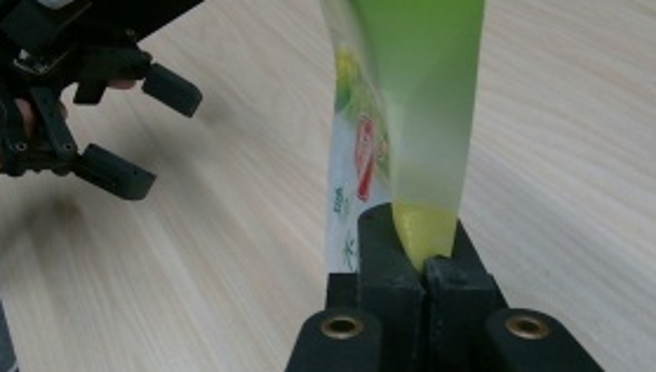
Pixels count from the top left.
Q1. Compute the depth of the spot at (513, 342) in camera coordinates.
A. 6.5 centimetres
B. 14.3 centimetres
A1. A.

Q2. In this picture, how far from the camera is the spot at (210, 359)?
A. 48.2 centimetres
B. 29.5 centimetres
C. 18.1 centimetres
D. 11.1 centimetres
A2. B.

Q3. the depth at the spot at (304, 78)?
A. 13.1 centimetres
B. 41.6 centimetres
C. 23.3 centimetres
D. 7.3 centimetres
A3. B.

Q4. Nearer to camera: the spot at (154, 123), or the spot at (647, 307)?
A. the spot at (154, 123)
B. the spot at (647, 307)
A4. B.

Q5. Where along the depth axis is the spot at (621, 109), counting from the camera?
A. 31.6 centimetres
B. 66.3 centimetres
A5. A.

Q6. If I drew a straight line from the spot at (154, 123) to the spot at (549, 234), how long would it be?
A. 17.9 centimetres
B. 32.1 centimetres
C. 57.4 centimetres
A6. B.

